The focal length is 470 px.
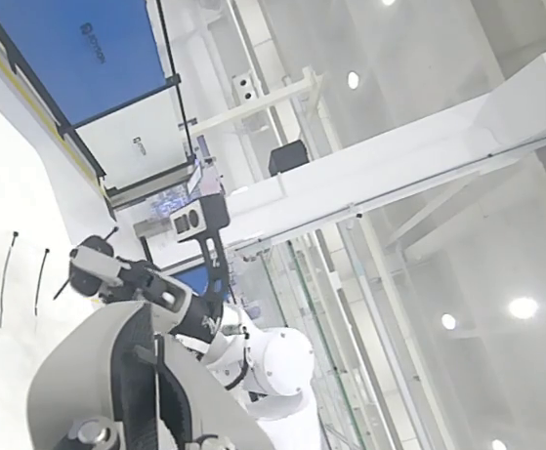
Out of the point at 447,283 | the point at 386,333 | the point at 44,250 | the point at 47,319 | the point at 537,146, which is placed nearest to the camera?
the point at 47,319

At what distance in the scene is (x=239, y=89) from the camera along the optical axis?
5425 mm

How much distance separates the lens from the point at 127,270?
394 mm

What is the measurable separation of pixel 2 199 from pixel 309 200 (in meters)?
2.790

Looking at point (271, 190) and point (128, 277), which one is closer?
point (128, 277)

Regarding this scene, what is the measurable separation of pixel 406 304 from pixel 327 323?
0.855 meters

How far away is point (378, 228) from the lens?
5.171 meters

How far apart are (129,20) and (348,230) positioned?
3.379 metres

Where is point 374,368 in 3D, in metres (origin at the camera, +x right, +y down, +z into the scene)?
(1.167, 1.649, 5.353)

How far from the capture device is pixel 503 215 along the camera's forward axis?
3.796 meters

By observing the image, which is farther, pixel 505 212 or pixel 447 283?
pixel 447 283

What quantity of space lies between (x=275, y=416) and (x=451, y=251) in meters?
4.201

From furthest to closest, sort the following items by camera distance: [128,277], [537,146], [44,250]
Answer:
[537,146], [44,250], [128,277]

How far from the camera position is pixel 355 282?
5550 mm

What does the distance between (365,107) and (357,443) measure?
11.751 ft

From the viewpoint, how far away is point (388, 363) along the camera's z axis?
524.9 centimetres

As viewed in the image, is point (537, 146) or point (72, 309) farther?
point (537, 146)

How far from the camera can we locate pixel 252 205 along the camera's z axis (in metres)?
3.253

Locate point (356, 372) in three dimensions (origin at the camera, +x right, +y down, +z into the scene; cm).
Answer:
(97.6, 171.0, 536.1)

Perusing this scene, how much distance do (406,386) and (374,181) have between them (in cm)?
277.4

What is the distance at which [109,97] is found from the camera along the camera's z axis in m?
3.149

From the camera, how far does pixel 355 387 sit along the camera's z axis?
530.9 centimetres

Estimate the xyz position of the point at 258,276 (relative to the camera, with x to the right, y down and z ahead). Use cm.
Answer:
(-15.6, 59.2, 530.9)
